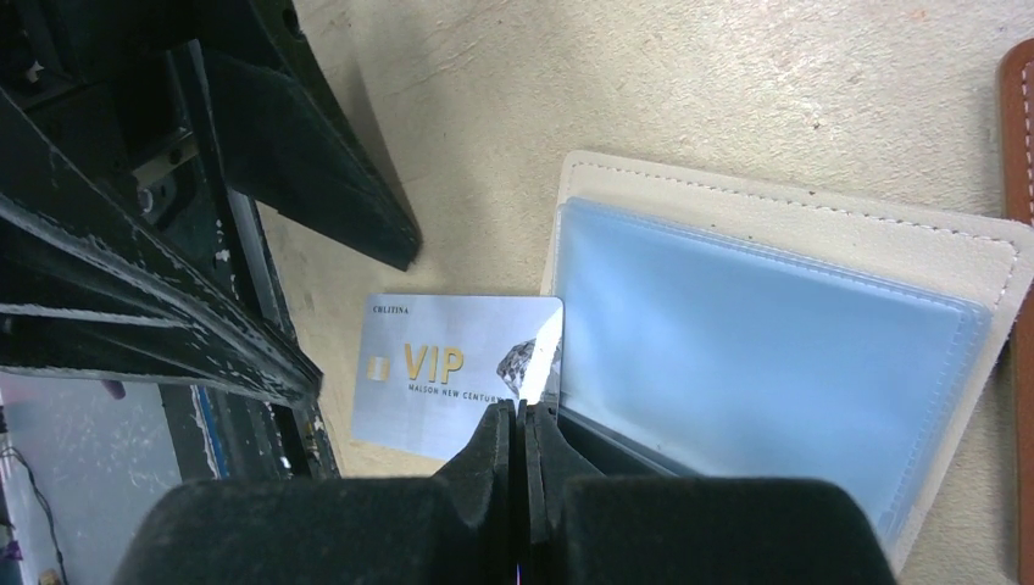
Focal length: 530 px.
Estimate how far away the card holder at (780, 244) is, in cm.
12.1
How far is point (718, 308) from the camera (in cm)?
12.6
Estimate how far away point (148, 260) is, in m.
0.113
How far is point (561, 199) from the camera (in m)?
0.156
